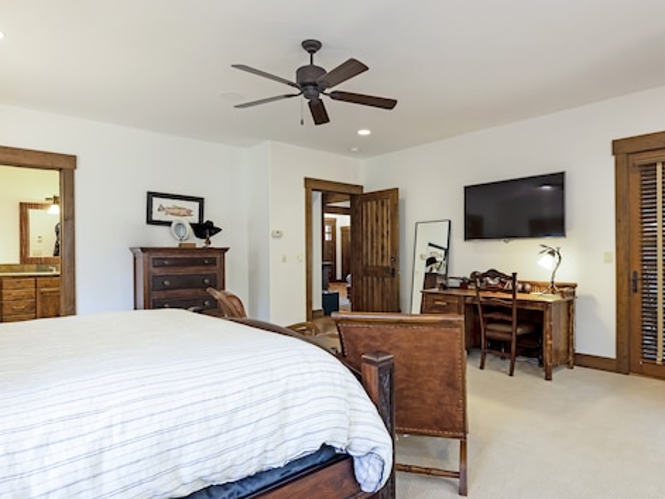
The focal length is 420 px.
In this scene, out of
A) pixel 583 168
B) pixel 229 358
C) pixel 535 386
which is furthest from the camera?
pixel 583 168

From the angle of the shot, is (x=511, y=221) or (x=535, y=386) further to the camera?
(x=511, y=221)

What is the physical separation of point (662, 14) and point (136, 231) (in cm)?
504

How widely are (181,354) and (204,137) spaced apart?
4.35 m

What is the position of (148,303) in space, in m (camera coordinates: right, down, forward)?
(-1.92, 0.57, 4.46)

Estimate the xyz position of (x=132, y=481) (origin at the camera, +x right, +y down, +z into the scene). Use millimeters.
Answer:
(-525, 609, 1104)

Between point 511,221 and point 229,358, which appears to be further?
point 511,221

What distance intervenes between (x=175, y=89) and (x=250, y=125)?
1.09 m

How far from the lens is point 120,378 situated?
1220mm

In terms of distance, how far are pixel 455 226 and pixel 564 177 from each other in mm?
1416

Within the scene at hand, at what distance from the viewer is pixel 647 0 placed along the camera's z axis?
2.44 metres

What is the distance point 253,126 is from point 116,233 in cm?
194

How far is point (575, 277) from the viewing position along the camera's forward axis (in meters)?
4.25

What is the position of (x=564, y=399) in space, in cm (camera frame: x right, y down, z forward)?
(183, 119, 325)

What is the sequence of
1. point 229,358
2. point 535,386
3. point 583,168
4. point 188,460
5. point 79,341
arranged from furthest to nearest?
point 583,168 > point 535,386 > point 79,341 > point 229,358 > point 188,460

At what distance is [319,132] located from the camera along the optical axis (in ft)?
16.5

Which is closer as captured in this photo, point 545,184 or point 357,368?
point 357,368

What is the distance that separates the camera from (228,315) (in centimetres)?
304

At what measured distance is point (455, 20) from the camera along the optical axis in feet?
8.70

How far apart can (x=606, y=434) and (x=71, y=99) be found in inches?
199

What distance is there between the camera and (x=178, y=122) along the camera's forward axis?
469 centimetres

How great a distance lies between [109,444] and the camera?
109 centimetres

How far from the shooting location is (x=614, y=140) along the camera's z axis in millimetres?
3990
